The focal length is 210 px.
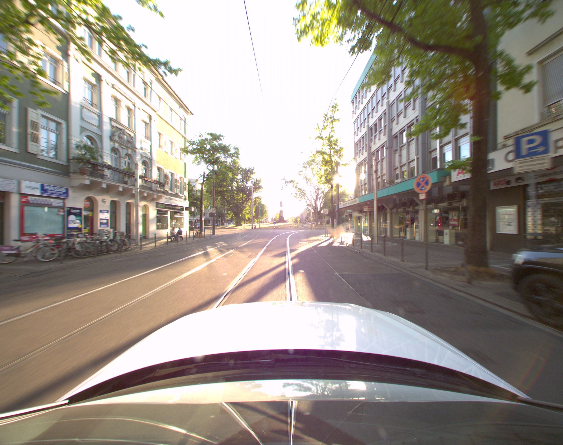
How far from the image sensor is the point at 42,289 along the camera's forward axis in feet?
16.7

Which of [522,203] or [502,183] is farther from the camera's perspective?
[502,183]

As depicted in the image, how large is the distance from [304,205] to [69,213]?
62880 millimetres

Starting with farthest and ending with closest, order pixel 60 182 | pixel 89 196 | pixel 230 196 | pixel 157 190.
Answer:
pixel 230 196, pixel 157 190, pixel 89 196, pixel 60 182

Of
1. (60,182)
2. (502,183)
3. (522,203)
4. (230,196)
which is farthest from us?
(230,196)

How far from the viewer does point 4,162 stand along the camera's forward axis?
10160mm

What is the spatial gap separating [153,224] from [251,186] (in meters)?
43.9

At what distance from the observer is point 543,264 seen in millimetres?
3208

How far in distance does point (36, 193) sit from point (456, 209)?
102 feet

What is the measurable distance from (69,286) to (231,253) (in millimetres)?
5963

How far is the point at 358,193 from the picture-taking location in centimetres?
2856

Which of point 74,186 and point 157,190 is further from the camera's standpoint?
point 157,190

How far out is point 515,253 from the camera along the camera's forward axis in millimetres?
3698

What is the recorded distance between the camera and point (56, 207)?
12521mm

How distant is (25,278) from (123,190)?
12.8 m

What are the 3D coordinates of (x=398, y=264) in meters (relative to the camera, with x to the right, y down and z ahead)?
(4.16, 1.58, 7.76)

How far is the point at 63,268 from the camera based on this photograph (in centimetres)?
777

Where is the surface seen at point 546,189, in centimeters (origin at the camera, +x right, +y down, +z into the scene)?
(1079, -129, 871)

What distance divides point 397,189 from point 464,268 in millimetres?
9299

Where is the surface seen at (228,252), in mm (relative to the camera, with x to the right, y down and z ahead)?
(-2944, 1606, 10949)

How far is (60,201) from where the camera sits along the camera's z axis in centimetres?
1272

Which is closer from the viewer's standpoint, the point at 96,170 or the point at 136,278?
the point at 136,278

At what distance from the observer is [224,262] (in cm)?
816
